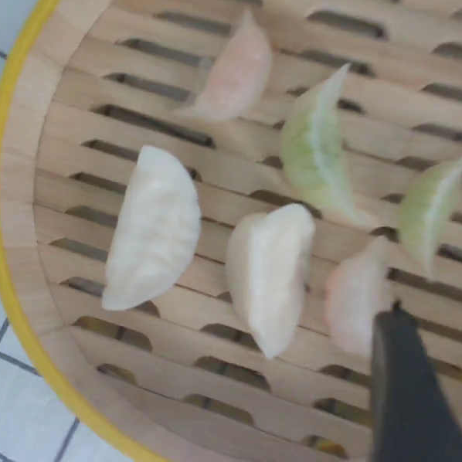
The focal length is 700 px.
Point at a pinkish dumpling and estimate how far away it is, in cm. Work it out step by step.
Pixel: (239, 70)
Edge pixels: (211, 121), (256, 23)
Size in pixels = √((256 - 211)² + (121 - 23)²) = 108 px
Actual size ≈ 3.9 cm
Distance from the camera = focal length × actual size / size in pixels = 700 × 3.9 / 108 = 25.3 cm
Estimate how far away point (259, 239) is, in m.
0.247
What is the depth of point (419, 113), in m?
0.259
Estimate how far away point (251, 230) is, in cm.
24.7
